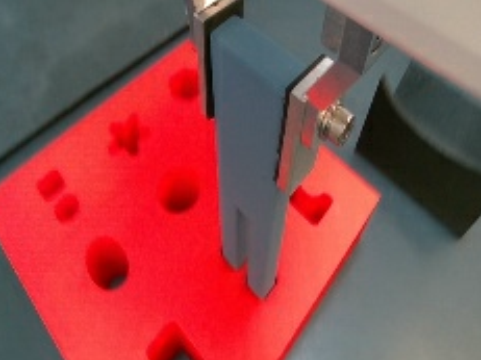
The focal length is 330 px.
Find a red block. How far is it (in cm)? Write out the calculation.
Pixel: (157, 296)
Edge pixels: (32, 158), (284, 350)
Size in pixels = √((284 - 32)² + (350 - 158)²) = 317 px
Actual size ≈ 23.3 cm
Distance from the camera = focal length × actual size / size in pixels = 330 × 23.3 / 317 = 24.3 cm
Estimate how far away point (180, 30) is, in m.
0.44
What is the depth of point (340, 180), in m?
0.27
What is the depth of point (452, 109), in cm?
34.6
